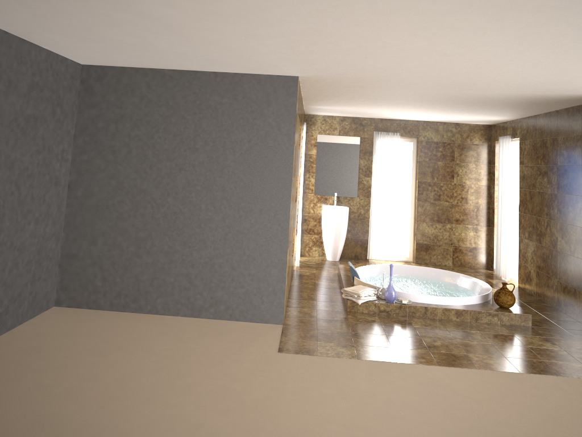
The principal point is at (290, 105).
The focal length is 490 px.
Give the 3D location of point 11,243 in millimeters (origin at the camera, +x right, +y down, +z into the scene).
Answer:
(-2392, 1179, 4206)

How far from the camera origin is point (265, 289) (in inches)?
193

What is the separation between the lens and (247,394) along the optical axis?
133 inches

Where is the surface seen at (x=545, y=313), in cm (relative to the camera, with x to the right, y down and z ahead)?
(306, 249, 590)

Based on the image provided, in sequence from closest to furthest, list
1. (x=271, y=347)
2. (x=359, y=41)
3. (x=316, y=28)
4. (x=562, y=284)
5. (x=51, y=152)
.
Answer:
(x=316, y=28)
(x=359, y=41)
(x=271, y=347)
(x=51, y=152)
(x=562, y=284)

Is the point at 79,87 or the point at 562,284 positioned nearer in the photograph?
the point at 79,87

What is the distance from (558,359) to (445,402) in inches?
64.2

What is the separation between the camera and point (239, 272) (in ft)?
16.2

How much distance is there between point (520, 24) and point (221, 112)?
3.09 meters

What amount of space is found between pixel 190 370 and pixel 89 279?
6.09ft

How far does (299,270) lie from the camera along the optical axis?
7.40 metres

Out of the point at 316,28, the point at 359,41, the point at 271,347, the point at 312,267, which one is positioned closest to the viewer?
the point at 316,28

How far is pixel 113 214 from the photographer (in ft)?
16.6

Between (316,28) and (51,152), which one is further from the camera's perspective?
(51,152)

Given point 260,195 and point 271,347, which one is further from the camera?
point 260,195

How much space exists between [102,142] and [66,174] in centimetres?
48

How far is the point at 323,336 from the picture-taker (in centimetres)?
461

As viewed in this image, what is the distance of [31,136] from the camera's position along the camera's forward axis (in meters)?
4.41

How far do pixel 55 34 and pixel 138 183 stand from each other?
1797 mm

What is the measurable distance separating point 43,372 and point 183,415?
1.18 meters

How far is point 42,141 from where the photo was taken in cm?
460

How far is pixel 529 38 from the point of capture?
3.23 meters

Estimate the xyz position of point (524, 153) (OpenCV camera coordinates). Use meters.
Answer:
(3.49, 0.72, 7.34)
